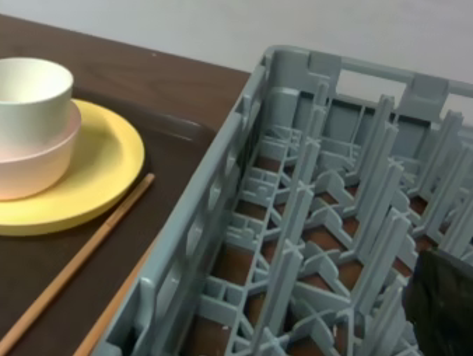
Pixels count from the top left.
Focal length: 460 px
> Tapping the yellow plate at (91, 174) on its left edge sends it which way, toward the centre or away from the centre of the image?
Toward the centre.
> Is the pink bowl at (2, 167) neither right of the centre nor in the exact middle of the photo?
Yes.
